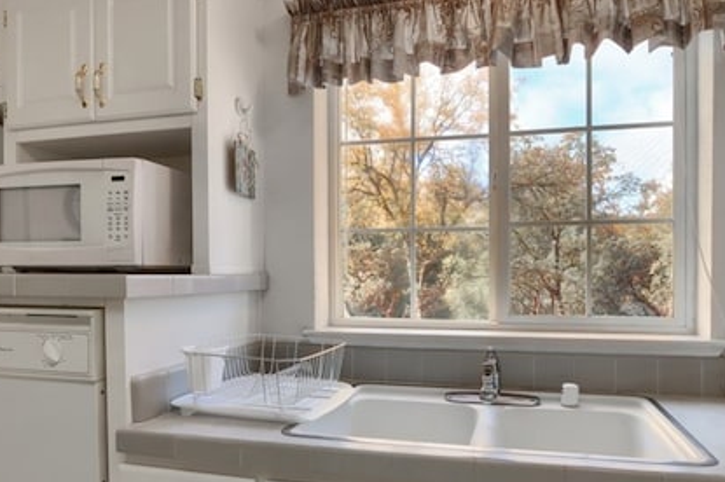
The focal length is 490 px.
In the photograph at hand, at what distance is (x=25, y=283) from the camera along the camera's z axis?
125 centimetres

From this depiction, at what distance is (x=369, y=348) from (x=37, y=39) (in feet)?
4.76

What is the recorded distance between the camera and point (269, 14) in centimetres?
189

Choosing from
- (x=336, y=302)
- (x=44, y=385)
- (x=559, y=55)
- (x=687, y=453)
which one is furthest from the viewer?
(x=336, y=302)

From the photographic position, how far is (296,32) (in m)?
1.78

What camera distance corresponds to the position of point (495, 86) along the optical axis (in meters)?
1.74

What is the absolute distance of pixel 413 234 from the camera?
1.80 m

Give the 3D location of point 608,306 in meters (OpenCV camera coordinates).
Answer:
(0.83, 0.22, 1.59)

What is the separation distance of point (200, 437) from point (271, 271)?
0.77m

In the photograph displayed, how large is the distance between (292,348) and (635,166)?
52.1 inches

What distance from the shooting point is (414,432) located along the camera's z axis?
1.46 meters

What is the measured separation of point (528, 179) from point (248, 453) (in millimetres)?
1235

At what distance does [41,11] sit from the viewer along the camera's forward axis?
1689 mm

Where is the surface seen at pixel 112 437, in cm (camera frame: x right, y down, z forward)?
(-60, 48, 120)

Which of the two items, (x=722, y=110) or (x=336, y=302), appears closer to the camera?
(x=722, y=110)

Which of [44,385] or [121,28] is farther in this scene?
[121,28]

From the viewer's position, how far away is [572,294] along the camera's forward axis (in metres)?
1.62

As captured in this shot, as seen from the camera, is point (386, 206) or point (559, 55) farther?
point (386, 206)

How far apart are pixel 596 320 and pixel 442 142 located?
81 centimetres

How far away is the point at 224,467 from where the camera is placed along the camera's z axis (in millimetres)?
1113

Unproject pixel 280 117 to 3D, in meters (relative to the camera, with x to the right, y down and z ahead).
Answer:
(-0.29, -0.44, 1.85)

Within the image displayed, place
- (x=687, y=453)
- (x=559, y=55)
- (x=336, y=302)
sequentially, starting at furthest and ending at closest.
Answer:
1. (x=336, y=302)
2. (x=559, y=55)
3. (x=687, y=453)

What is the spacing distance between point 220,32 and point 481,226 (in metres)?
1.04
